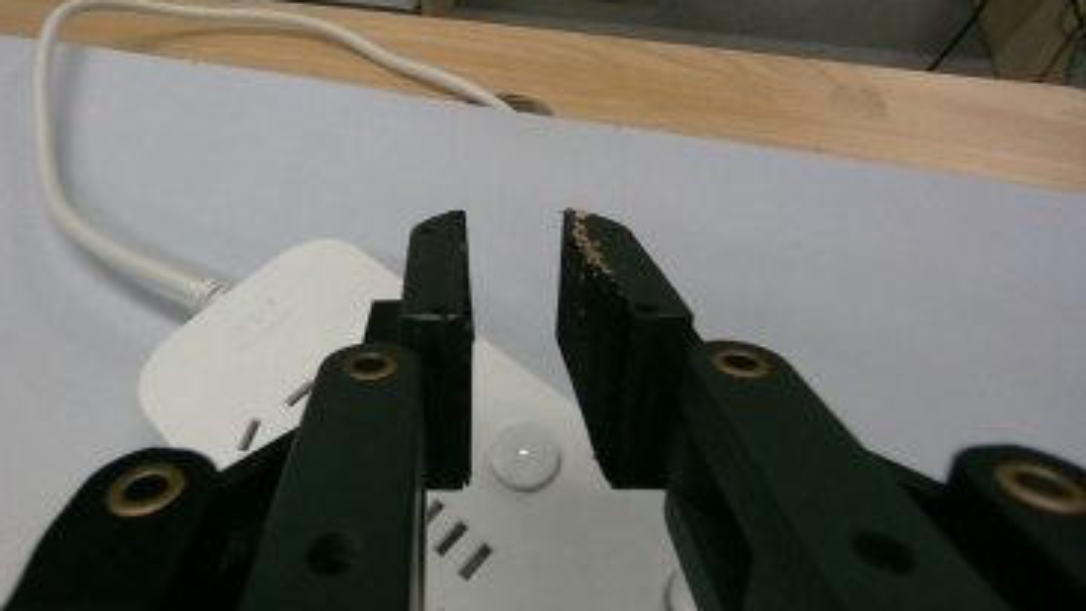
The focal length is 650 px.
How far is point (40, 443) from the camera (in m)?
0.18
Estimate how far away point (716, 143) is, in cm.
24.3
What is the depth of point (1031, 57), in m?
1.15
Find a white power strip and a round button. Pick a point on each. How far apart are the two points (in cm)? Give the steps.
White power strip: at (541, 541), depth ≈ 12.2 cm
Round button: at (523, 455), depth ≈ 13.2 cm
Offset across the image ≈ 1.3 cm
Depth offset = 13.2 - 12.2 = 1.0 cm
Straight-line distance = √(offset across the image² + depth offset²) = √(1.3² + 1.0²) = 1.6 cm
